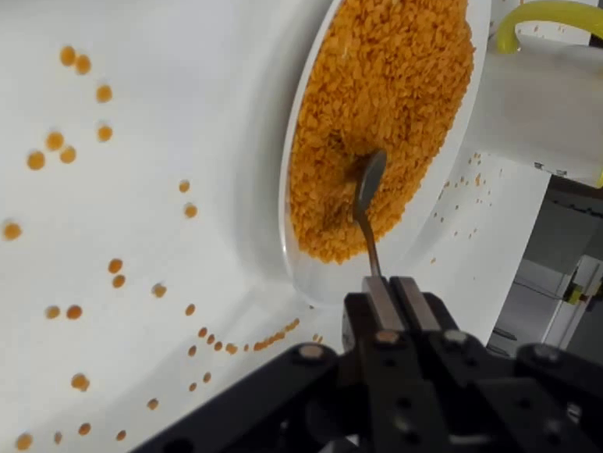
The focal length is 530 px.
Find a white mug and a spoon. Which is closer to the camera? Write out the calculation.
White mug: at (564, 92), depth ≈ 31.6 cm
Spoon: at (367, 187), depth ≈ 24.9 cm
Comparison: 24.9 < 31.6
Closer: spoon
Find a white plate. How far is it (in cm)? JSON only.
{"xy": [321, 280], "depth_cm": 26.1}
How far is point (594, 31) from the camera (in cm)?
28.7
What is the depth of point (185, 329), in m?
0.21
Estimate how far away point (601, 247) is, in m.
2.25
